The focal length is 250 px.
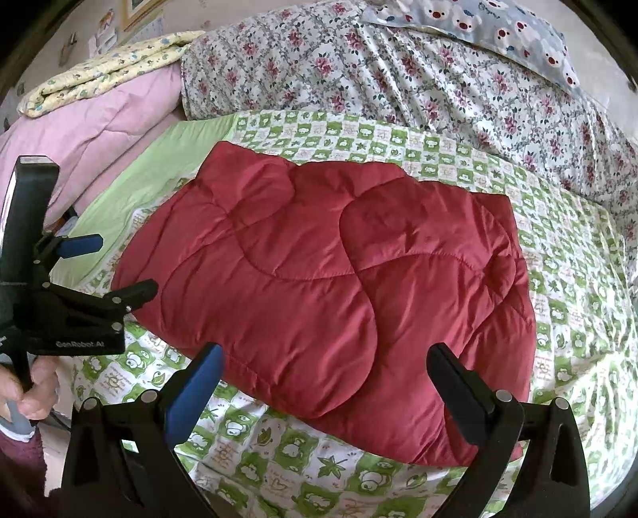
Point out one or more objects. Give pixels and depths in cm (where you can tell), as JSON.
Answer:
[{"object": "pink quilt", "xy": [99, 132]}, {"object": "floral duvet", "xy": [419, 75], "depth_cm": 38.7}, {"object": "folded yellow printed blanket", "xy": [104, 75]}]

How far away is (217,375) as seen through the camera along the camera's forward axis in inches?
3.55

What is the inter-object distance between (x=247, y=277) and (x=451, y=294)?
16.4 cm

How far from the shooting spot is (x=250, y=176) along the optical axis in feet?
0.977

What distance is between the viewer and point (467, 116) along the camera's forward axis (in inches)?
15.75

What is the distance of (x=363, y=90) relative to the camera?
45.3cm

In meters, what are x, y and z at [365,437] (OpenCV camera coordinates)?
(0.028, 0.111, 0.138)

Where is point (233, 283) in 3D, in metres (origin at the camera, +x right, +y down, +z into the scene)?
(-0.074, 0.008, 0.191)

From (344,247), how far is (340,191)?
3.36 inches

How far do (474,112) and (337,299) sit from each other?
0.566m

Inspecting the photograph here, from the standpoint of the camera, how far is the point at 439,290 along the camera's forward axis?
17.5 centimetres

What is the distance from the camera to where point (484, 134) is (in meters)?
0.411

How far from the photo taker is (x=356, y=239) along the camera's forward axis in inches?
8.29

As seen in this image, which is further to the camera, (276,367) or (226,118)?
(226,118)

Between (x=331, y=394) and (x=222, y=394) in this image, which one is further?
(x=222, y=394)

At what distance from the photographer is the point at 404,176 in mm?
271

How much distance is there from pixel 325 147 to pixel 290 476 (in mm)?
594

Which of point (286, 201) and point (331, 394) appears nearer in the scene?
point (331, 394)
